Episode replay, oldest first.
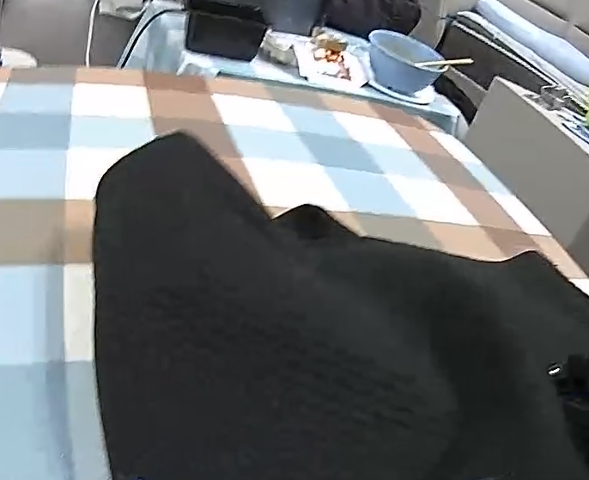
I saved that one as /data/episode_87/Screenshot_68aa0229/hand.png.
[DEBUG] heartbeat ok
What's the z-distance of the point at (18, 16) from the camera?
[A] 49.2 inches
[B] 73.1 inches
[A]
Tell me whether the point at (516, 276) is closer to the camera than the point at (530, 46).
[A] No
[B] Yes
[B]
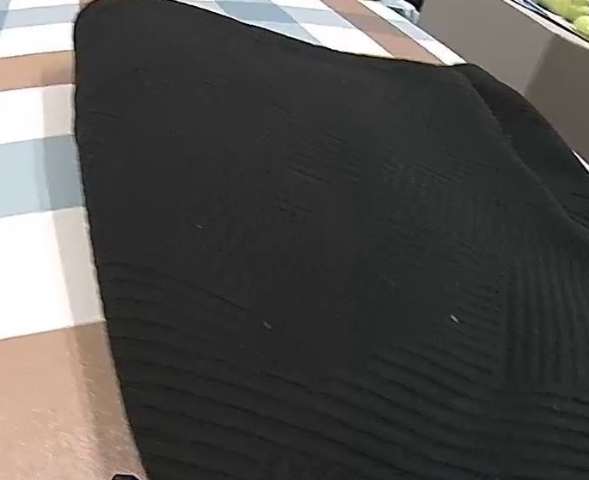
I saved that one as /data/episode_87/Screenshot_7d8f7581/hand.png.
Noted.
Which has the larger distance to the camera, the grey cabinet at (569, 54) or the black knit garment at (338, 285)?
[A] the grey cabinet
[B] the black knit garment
[A]
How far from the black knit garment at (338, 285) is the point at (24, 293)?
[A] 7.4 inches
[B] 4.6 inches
[B]
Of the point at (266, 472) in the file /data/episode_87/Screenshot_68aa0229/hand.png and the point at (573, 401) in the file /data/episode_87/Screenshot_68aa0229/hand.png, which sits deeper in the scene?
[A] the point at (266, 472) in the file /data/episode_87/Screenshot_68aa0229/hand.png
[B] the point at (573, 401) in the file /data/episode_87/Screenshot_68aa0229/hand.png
[B]
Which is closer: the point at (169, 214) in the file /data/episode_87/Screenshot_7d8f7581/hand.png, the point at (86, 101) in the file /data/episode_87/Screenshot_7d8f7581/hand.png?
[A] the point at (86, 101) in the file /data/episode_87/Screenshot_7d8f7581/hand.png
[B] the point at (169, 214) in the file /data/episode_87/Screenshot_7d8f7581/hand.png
[B]
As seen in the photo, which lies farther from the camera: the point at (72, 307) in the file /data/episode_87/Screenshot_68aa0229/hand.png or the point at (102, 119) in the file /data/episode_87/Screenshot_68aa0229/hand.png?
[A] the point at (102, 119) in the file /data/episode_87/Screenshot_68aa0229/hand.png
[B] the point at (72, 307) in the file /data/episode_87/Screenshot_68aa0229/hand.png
[A]
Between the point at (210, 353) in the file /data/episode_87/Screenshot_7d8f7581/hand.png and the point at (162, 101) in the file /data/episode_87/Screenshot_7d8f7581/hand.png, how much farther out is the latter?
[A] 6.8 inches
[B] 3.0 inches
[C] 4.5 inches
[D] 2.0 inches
[B]
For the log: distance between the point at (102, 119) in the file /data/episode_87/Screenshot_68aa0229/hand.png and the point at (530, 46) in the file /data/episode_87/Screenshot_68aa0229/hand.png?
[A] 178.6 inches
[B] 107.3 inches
[B]
